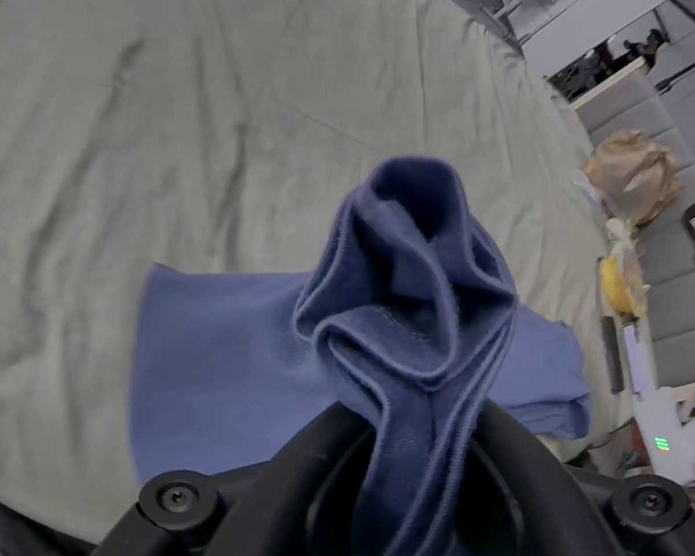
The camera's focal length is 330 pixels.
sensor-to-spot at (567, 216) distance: 56 centimetres.
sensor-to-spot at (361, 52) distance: 37 centimetres.
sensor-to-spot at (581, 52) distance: 173 centimetres.
